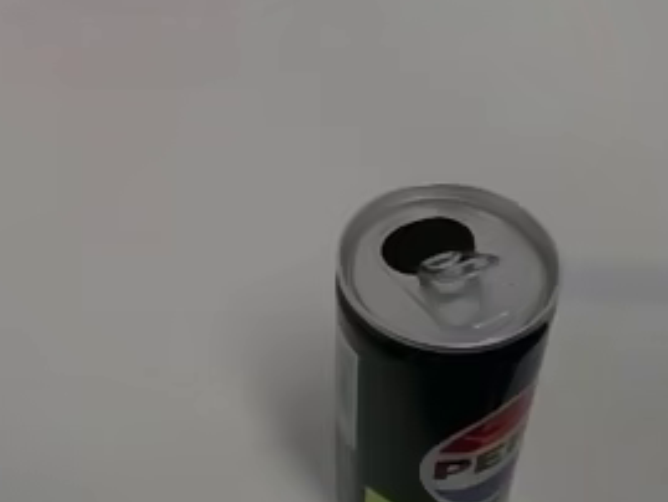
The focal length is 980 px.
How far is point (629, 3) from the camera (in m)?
0.498
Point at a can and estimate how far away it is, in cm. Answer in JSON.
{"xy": [445, 324], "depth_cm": 21.6}
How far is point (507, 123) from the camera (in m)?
0.425
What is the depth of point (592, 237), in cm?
37.5
